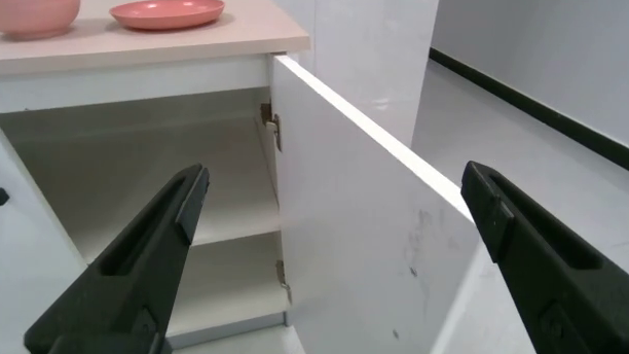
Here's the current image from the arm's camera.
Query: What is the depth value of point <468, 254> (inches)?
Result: 7.7
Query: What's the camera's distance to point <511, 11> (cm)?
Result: 171.4
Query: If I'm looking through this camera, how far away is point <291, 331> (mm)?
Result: 900
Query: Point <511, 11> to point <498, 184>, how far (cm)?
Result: 204.6
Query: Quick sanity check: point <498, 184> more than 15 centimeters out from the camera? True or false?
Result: False.
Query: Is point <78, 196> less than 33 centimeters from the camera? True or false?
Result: False.
